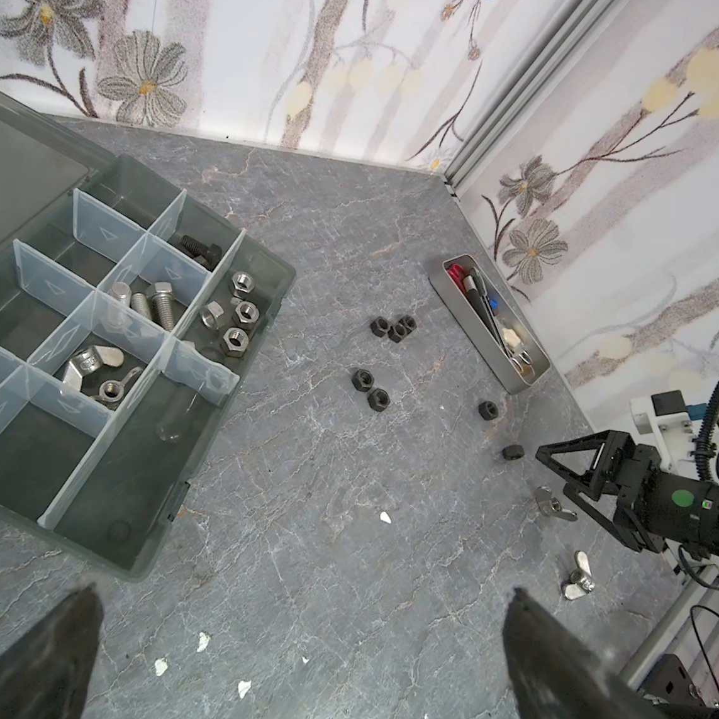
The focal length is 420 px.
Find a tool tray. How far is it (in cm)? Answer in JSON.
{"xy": [528, 382], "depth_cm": 56.2}
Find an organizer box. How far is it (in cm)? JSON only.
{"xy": [12, 455], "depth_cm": 29.1}
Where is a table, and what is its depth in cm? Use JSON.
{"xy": [337, 519], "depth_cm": 38.1}
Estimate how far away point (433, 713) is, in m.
0.34
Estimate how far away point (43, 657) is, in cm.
7.4
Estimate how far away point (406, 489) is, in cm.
43.1
